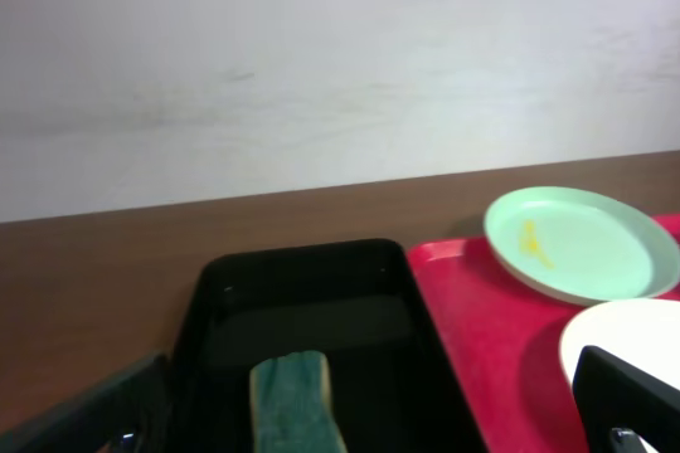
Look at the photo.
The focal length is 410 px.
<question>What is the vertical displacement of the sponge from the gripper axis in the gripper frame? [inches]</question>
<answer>down: 5.5 in</answer>
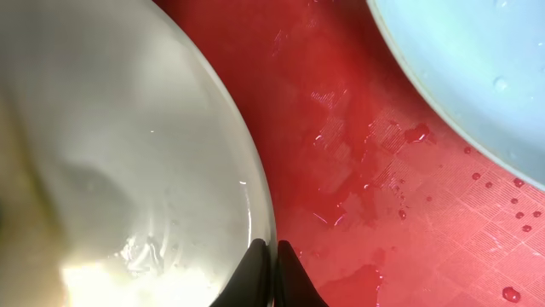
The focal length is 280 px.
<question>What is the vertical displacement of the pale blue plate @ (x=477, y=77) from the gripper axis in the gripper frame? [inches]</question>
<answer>up: 2.3 in</answer>
